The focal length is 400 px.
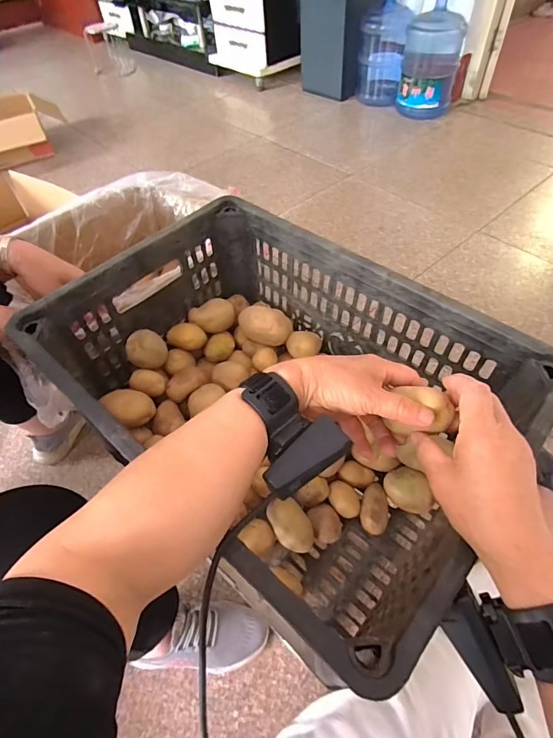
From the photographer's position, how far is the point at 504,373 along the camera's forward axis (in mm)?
424

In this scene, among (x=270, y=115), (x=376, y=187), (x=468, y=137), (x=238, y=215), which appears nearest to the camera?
(x=238, y=215)

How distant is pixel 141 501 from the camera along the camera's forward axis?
0.235 m

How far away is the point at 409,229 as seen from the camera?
4.798 ft

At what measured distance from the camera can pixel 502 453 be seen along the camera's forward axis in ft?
0.869

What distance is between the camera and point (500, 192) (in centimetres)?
159.7

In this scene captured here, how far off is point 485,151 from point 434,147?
0.754 ft

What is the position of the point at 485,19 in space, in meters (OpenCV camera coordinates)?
(0.987, -1.652, 1.881)

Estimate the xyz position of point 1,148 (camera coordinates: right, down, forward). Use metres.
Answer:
(-1.218, -0.978, 1.763)

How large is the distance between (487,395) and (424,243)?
1.256 meters

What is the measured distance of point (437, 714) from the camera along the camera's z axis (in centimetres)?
37.7

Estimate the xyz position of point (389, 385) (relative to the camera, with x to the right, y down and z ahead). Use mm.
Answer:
(101, 14, 355)

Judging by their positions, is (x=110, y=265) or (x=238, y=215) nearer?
(x=110, y=265)

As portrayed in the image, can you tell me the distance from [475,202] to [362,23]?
124.4 cm

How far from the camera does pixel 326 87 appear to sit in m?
2.288

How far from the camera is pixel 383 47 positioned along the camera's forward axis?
6.636ft

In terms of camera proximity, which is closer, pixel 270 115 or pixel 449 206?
pixel 449 206

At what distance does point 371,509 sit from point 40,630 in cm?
42.8

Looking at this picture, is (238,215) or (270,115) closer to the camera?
(238,215)

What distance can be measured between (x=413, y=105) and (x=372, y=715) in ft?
7.999

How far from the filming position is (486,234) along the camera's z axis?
141.4 cm

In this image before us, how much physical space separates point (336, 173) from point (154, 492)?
1822mm

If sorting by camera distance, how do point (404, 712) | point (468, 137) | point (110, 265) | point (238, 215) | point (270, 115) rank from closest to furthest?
point (404, 712) < point (110, 265) < point (238, 215) < point (468, 137) < point (270, 115)
